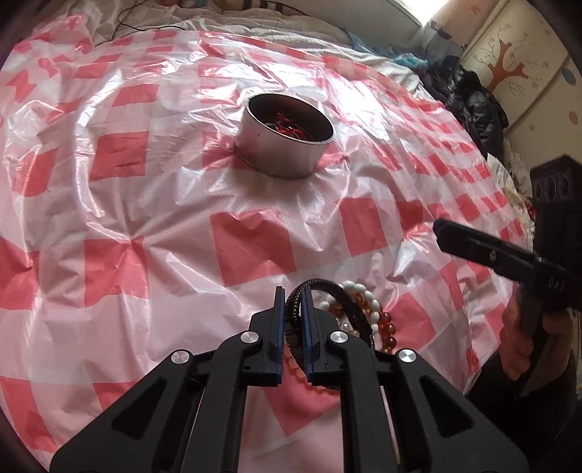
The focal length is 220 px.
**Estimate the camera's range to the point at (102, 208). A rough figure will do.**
roughly 13 centimeters

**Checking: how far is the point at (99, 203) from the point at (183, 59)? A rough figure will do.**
roughly 32 centimeters

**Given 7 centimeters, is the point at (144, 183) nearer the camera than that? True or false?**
false

